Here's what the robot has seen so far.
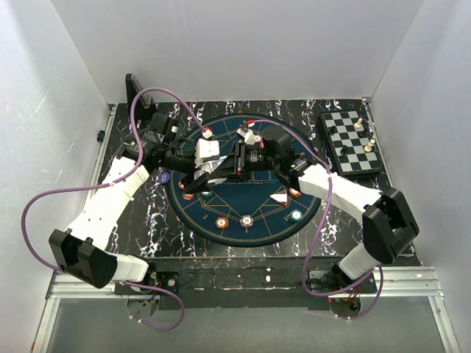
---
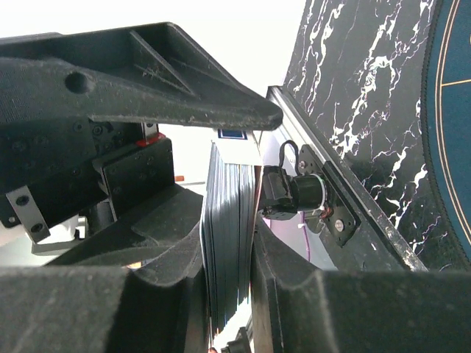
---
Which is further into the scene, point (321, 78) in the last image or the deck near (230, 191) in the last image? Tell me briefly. Point (321, 78) in the last image.
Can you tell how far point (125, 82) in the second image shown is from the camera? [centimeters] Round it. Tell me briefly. 11 cm from the camera.
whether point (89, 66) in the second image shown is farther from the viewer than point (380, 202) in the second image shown No.
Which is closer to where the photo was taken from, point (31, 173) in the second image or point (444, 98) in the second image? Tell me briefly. Point (31, 173) in the second image, I think.
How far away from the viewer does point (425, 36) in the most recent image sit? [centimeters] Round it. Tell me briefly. Close to 30 cm.
